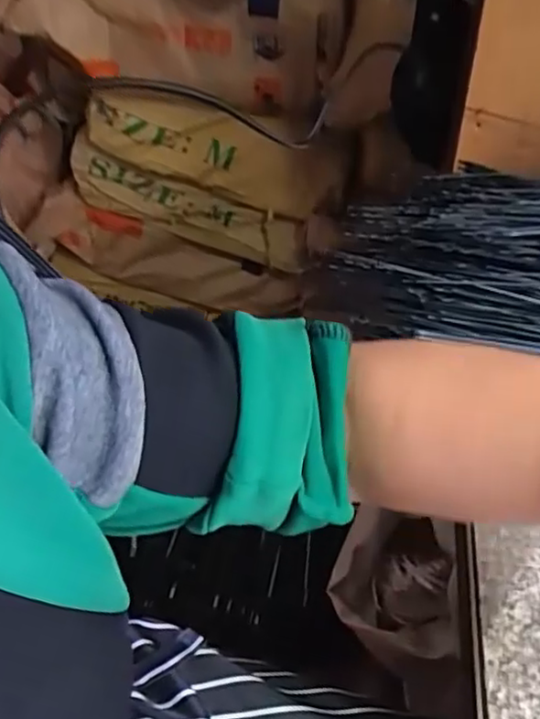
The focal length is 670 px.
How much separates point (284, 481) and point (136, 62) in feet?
3.317

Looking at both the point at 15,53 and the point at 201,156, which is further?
the point at 15,53

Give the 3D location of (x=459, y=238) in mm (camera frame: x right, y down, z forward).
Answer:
(151, -96, 536)

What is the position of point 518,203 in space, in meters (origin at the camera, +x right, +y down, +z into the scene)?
(0.206, -0.128, 0.555)

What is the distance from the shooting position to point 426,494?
0.286 metres

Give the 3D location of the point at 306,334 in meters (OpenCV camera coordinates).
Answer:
(0.016, -0.011, 0.296)

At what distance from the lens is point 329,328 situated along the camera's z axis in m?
0.290

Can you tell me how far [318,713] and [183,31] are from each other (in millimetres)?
965

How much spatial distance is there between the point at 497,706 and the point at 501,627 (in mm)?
45

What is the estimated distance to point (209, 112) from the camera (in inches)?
43.46

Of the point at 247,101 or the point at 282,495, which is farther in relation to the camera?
the point at 247,101

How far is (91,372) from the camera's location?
0.243 meters

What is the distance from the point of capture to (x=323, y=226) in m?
1.184

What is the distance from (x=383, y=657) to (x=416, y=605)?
0.082 metres

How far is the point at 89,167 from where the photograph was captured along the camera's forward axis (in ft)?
4.371

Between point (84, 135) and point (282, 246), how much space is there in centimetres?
41.8

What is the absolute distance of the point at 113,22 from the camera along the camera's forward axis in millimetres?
1071

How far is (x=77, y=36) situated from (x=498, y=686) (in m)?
1.106

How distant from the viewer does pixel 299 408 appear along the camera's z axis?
0.283 metres

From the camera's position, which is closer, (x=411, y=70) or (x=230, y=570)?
(x=411, y=70)

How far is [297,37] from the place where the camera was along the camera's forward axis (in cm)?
101.1

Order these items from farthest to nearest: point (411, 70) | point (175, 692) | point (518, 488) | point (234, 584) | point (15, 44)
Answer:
point (15, 44), point (234, 584), point (411, 70), point (175, 692), point (518, 488)

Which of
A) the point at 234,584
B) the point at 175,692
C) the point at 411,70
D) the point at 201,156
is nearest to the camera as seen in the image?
the point at 175,692
